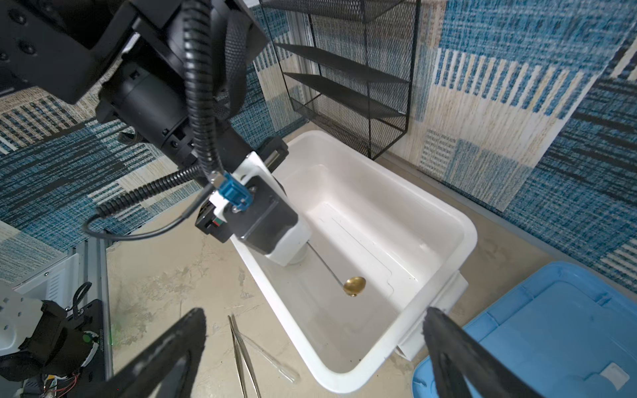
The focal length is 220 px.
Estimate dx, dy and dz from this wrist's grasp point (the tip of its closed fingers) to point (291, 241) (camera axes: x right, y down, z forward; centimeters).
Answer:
(-1.4, -2.3, 4.8)

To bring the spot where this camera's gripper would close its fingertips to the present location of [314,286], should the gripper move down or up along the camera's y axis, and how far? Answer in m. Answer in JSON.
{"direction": "down", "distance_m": 0.108}

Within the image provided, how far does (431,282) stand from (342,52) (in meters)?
0.567

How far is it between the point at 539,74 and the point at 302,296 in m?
0.490

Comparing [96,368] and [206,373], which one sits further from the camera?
[96,368]

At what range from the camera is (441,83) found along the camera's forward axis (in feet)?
1.427

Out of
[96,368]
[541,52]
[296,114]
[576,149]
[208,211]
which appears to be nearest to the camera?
[208,211]

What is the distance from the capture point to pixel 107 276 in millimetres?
529

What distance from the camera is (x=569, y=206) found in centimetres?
36.7

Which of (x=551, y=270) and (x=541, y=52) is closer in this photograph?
(x=541, y=52)

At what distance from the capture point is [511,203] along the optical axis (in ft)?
1.441

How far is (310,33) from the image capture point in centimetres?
62.8

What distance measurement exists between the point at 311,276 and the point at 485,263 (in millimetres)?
313

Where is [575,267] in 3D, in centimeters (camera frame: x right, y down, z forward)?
(41.1, 10.6, 35.4)

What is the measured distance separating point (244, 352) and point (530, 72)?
0.602m

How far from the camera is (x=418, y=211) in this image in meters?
0.316

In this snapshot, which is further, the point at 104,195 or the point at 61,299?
the point at 104,195

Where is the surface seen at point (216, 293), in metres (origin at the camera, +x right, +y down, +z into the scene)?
(-0.198, 0.183, 0.453)

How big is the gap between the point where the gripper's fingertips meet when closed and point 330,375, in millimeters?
145

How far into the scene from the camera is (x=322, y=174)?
484mm

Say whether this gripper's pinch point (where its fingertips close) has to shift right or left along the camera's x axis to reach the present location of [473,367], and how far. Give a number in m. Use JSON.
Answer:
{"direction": "right", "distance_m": 0.048}

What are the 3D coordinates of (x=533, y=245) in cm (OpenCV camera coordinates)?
(39.4, 8.4, 40.3)

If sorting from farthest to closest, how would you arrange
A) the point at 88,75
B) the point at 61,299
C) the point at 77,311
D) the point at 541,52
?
1. the point at 61,299
2. the point at 77,311
3. the point at 541,52
4. the point at 88,75

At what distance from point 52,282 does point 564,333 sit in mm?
1015

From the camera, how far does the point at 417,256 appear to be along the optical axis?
0.371 m

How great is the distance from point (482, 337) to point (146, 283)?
644mm

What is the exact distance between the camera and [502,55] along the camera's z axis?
0.340 m
